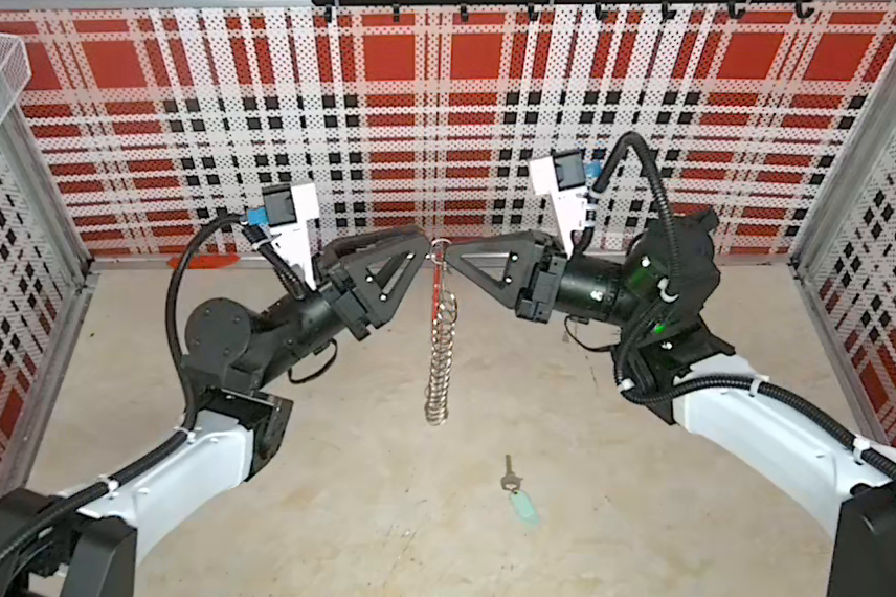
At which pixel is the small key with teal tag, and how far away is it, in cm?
(511, 481), 99.6 cm
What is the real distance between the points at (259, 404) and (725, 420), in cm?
39.3
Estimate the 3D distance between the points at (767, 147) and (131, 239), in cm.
101.2
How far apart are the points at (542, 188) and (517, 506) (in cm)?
45.4
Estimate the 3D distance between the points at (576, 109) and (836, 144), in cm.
38.8
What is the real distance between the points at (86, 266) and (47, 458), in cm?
37.6
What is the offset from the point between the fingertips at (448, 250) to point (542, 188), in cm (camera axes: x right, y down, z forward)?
8.1, -5.1, -3.8
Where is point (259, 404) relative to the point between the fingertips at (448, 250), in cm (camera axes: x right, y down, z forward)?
-17.1, 14.0, -2.4
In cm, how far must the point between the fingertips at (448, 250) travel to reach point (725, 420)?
27.9
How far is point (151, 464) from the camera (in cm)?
55.9
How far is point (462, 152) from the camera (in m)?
1.15
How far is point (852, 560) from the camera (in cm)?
48.7
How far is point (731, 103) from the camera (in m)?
1.08
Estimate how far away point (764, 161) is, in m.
1.16
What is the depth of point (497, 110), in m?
1.10
